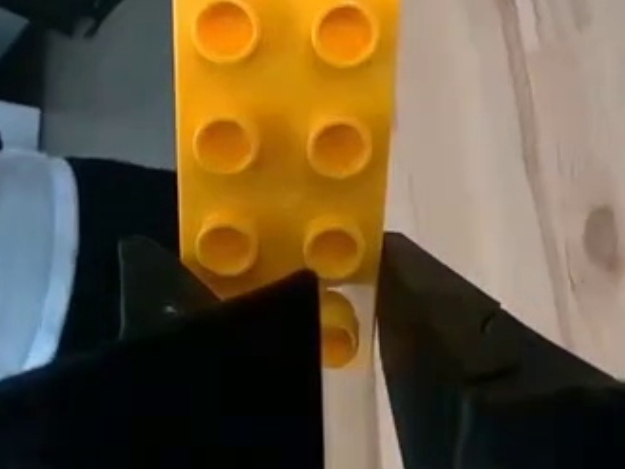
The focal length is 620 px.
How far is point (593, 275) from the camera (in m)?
0.294
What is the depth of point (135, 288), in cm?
7.9
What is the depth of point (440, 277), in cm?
8.6
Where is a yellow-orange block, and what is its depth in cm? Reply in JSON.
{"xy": [284, 95], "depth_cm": 8.8}
